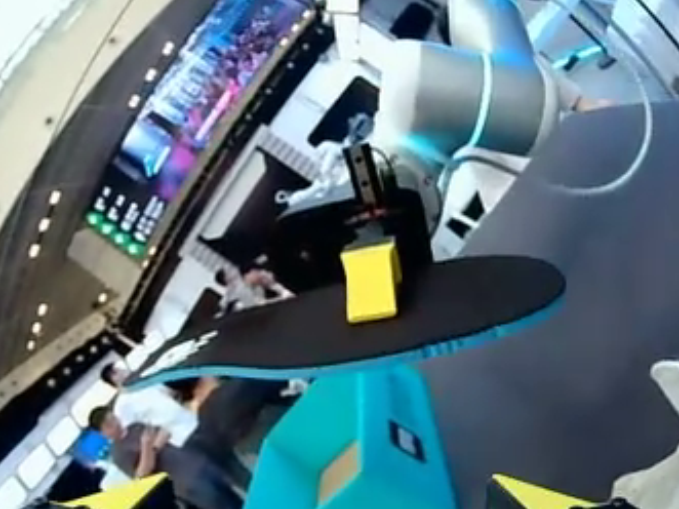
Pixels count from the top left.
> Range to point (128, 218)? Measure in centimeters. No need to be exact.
630 cm.
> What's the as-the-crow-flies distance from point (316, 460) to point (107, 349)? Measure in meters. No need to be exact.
7.22 m.
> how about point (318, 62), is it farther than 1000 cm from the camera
No.
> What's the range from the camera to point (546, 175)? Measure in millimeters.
810 mm.
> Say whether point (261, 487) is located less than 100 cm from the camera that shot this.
Yes.
